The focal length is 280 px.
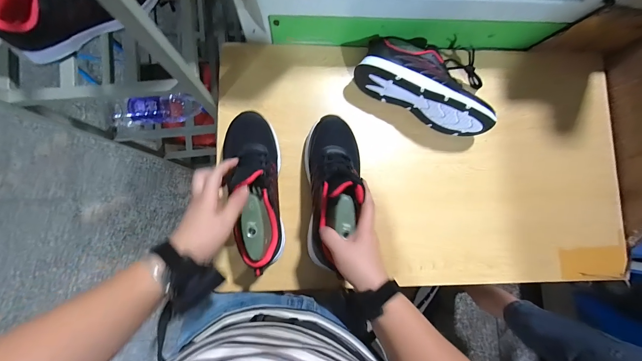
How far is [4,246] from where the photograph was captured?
1.16m

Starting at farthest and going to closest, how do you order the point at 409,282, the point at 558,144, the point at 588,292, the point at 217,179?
the point at 588,292 > the point at 558,144 > the point at 409,282 > the point at 217,179

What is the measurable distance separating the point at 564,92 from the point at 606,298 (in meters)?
0.88

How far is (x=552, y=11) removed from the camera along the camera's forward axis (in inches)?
19.06

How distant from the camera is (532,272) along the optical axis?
0.56 metres

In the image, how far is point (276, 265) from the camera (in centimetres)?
51.0

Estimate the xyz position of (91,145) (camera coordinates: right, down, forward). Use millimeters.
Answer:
(-986, -150, 1205)

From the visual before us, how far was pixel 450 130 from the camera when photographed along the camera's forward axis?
21.71 inches

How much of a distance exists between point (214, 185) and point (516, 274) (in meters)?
0.60

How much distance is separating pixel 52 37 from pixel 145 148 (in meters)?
0.49

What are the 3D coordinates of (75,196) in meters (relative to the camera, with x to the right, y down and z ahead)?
(-1.051, 0.070, 1.200)

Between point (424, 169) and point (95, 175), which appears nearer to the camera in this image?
point (424, 169)

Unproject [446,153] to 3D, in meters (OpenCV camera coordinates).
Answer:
(0.250, -0.055, 0.560)

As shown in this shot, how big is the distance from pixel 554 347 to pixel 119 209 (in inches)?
61.57

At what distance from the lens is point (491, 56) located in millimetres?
581

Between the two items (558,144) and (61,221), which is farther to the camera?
(61,221)

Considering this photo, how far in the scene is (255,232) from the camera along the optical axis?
414 mm

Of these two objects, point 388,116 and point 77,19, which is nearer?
point 77,19

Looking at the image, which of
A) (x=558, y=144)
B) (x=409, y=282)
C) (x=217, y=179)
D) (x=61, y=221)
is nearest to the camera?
(x=217, y=179)

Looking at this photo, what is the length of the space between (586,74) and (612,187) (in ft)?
0.80

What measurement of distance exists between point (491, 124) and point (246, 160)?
17.24 inches

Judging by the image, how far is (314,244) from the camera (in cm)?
47.6

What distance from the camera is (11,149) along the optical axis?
45.95 inches
